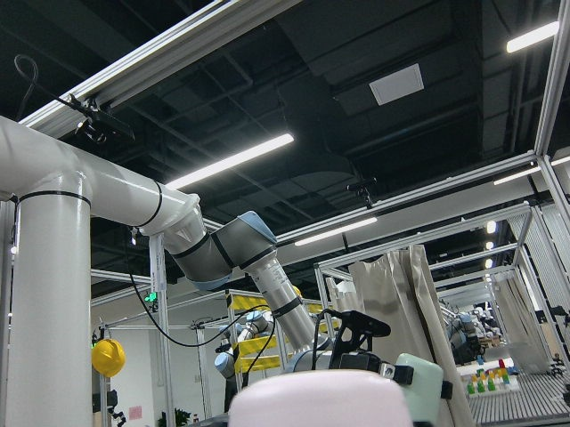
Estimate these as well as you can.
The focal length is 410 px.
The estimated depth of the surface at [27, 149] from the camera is 0.692 meters.
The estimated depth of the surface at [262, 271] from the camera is 1.106 meters.
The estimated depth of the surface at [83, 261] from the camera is 0.733 meters.
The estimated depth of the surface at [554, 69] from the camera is 1.039 meters.
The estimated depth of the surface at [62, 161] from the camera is 0.749 meters.
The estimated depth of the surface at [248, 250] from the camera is 1.078 meters.
